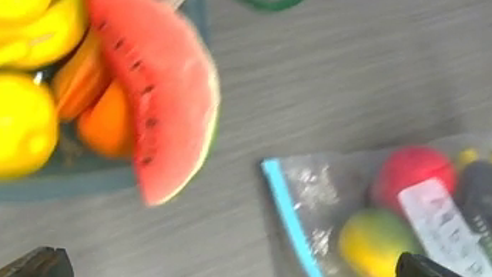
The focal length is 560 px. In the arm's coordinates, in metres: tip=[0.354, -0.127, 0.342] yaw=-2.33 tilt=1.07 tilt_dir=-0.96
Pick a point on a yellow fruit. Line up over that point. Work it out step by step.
Yellow fruit: pixel (6, 124)
Going straight down, the gripper lands at: (96, 270)
Offset right in the picture: about -0.070 m
Offset up in the picture: about 0.095 m
Picture right, in the arm's axes = (cos(yaw), sin(yaw)) = (cos(-2.33), sin(-2.33)) = (-0.688, -0.725)
Picture up, in the arm's axes = (-sin(yaw), cos(yaw)) = (0.725, -0.688)
Move = offset right * picture right + offset up * picture up = -0.070 * (-0.688, -0.725) + 0.095 * (0.725, -0.688) = (0.117, -0.015) m
Goal = tip + move = (0.354, -0.127) + (0.117, -0.015) = (0.471, -0.142) m
Distance to move = sqrt(0.117^2 + (-0.015)^2) = 0.118 m
Lined up before moving (within 0.02 m)? 0.118 >= 0.02, so no
